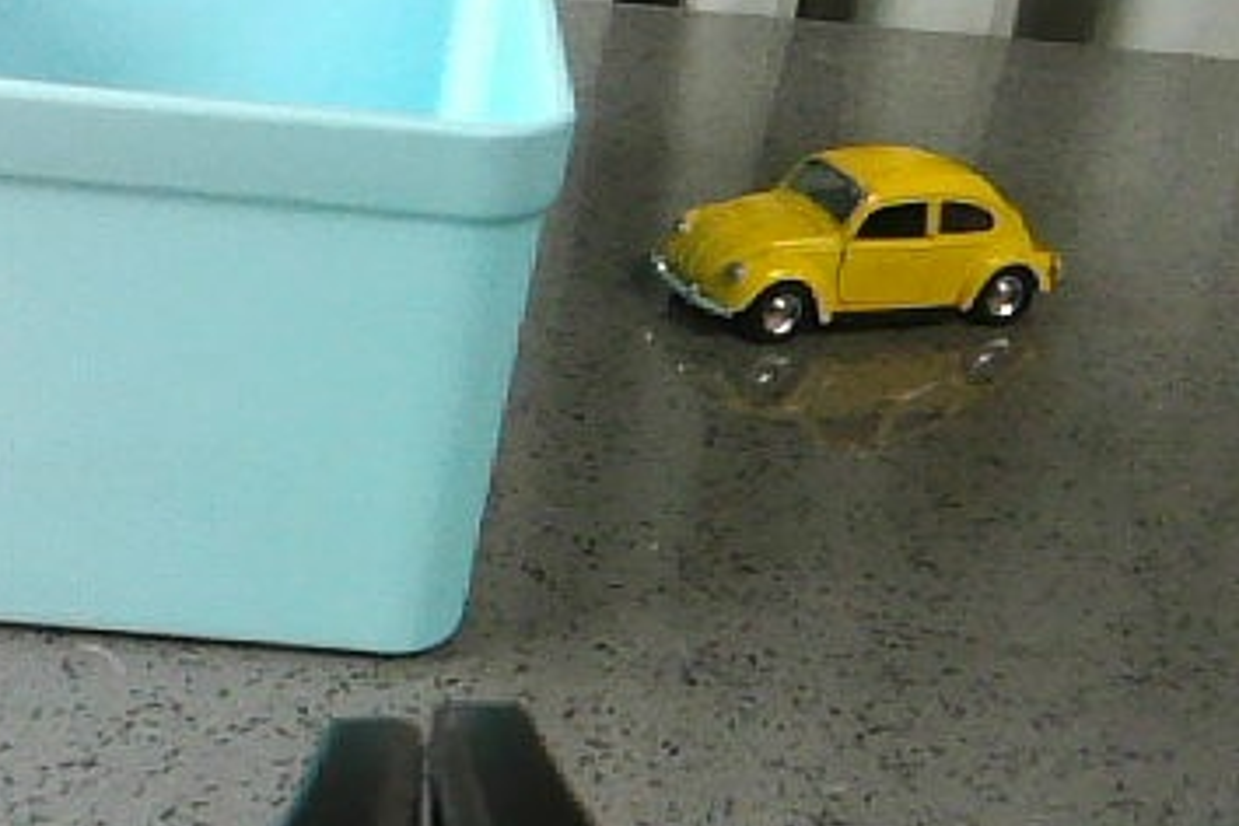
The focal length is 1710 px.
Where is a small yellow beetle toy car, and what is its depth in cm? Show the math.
Position in the image: (869, 229)
Opposite edges: (652, 255), (1028, 225)
Apparent size = √((1028 - 652)² + (255 - 225)²) = 377 px
Physical size ≈ 10.1 cm
Distance = focal length × physical size / apparent size = 1710 × 10.1 / 377 = 45.8 cm
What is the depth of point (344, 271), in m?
0.263
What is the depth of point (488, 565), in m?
0.343
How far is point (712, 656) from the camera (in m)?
0.322
